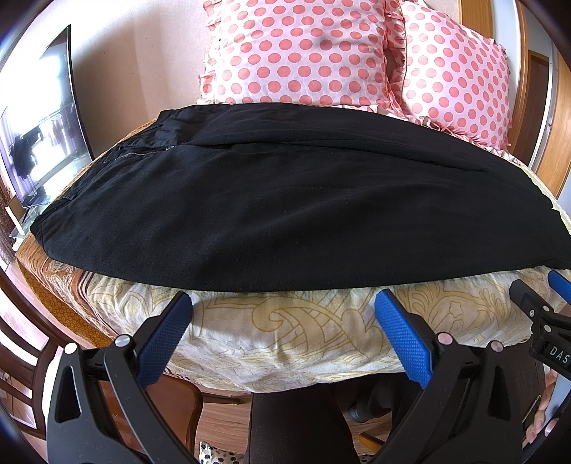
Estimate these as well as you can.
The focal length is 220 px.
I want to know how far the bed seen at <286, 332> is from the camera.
The bed seen at <286, 332> is at a depth of 0.106 m.
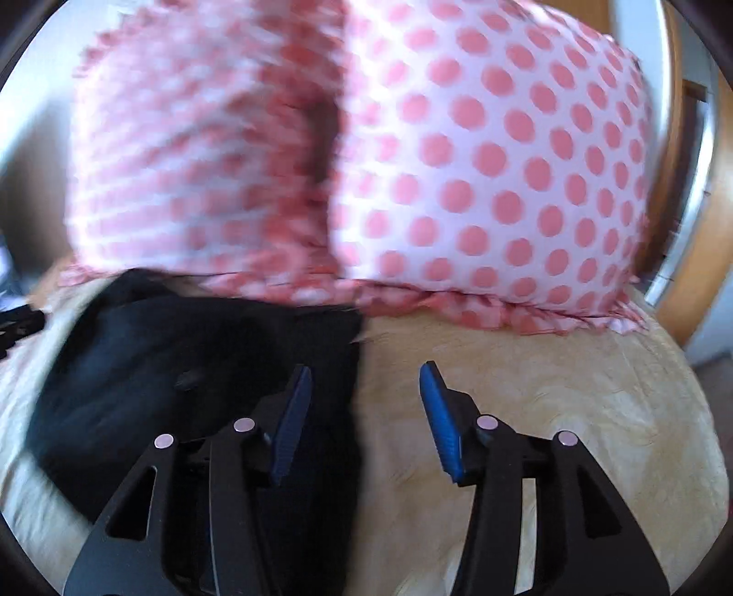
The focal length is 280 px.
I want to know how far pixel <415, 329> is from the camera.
Pixel <415, 329> is at a depth of 0.252 m.
